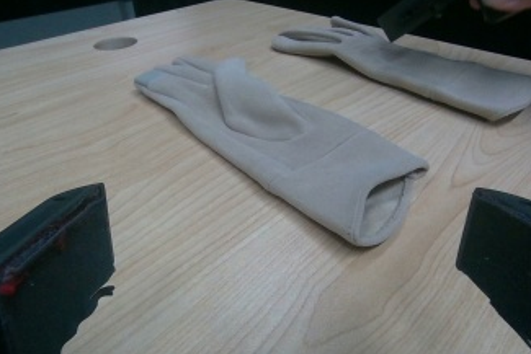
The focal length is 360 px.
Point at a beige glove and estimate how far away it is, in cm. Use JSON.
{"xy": [490, 92], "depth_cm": 27.3}
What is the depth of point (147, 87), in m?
0.291
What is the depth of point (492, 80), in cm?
29.0
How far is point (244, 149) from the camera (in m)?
0.230
